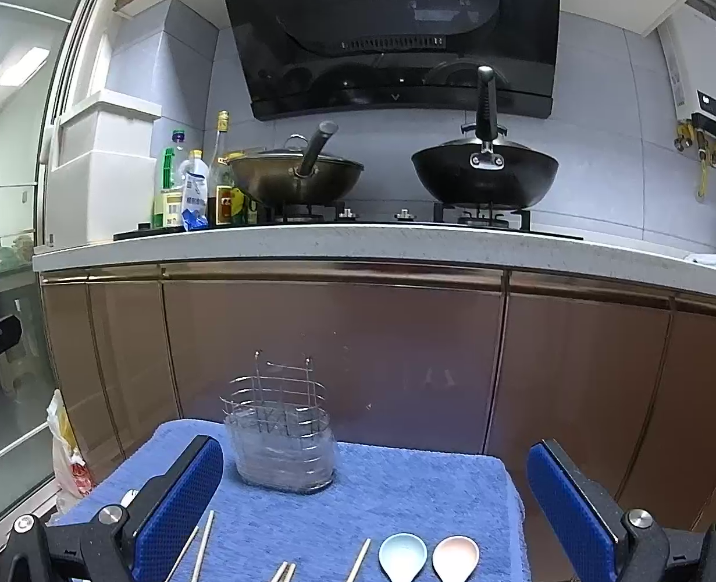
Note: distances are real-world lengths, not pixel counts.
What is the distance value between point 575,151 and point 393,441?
0.951 meters

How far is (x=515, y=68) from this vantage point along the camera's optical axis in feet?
2.499

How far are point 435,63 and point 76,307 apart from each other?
3.541 ft

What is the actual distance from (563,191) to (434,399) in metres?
0.780

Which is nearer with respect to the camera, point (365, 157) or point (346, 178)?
point (346, 178)

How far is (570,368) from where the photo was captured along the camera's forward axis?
449mm

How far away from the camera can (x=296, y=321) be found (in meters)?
0.527

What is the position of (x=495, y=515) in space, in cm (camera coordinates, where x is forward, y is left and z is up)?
(35.6, -17.0, -27.4)

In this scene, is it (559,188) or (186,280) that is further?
(559,188)

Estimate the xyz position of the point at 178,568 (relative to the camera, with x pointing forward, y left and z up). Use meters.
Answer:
(0.265, 0.203, -0.290)

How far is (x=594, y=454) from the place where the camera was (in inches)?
17.88

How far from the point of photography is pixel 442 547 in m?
0.299

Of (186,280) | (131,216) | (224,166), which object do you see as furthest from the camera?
(224,166)

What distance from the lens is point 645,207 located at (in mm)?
833

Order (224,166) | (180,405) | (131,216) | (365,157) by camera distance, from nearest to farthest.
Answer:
(180,405) < (131,216) < (224,166) < (365,157)

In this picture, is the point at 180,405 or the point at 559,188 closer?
the point at 180,405

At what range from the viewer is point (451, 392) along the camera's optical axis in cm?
49.5

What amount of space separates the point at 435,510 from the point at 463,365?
0.205 m

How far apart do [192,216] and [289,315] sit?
46.8 centimetres

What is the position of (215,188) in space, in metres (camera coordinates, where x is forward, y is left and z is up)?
(0.876, 0.377, 0.280)

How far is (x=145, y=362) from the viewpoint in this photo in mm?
620

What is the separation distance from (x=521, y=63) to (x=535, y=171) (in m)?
0.427

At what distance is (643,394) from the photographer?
16.65 inches
